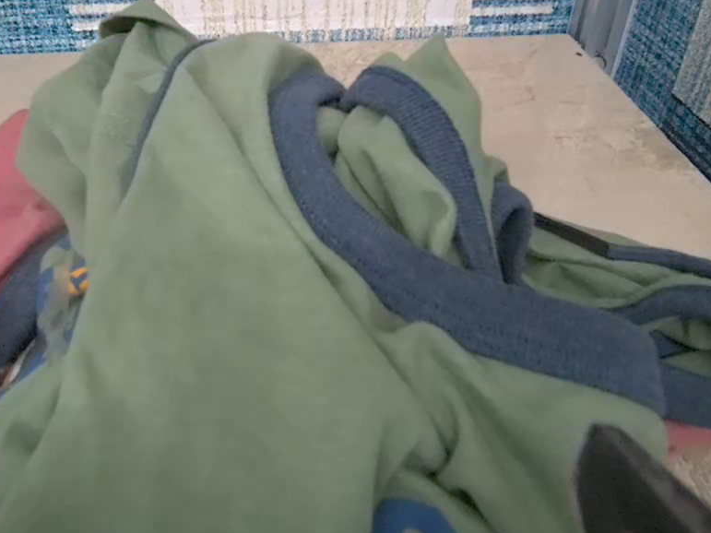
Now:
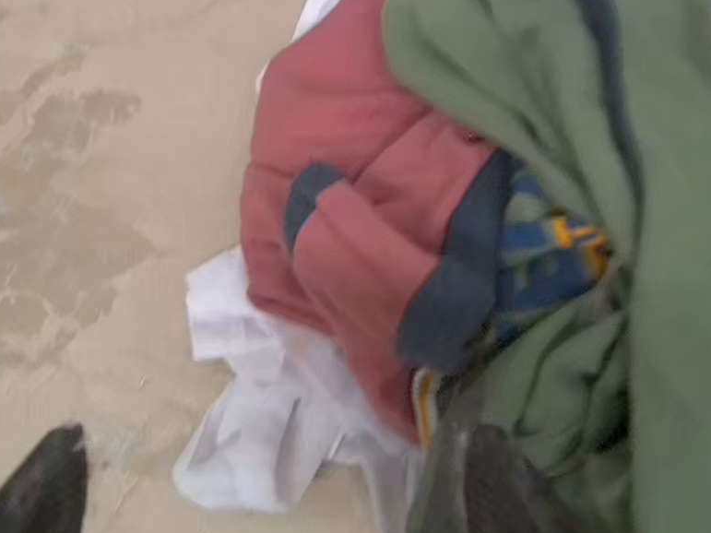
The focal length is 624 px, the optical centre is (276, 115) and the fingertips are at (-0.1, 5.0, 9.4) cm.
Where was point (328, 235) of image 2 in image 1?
out of view
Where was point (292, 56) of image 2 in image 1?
out of view
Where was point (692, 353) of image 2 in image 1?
[105, 369]
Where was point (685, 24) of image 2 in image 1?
[233, 79]
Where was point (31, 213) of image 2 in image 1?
out of view
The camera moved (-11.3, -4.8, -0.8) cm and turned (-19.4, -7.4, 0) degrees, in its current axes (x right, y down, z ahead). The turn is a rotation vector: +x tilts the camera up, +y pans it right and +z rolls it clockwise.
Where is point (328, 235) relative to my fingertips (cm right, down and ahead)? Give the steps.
Same point in image 1: out of view, so can't triangulate
Estimated depth ≈ 19.0 cm
Right of the camera ≈ 1.6 cm
Down from the camera ≈ 3.4 cm
Offset = (right, down, depth) − fingertips = (1.6, 3.4, 19.0) − (-0.1, 5.0, 9.4) = (1.7, -1.6, 9.6) cm
Is that point where the fingertips would close? no
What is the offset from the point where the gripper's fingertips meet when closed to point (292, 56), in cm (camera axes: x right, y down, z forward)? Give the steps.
Same point in image 1: out of view, so can't triangulate
Estimated depth ≈ 28.6 cm
Right of the camera ≈ 0.8 cm
Down from the camera ≈ -2.5 cm
Offset = (right, down, depth) − fingertips = (0.8, -2.5, 28.6) − (-0.1, 5.0, 9.4) = (0.9, -7.5, 19.2) cm
Is that point where the fingertips would close? no
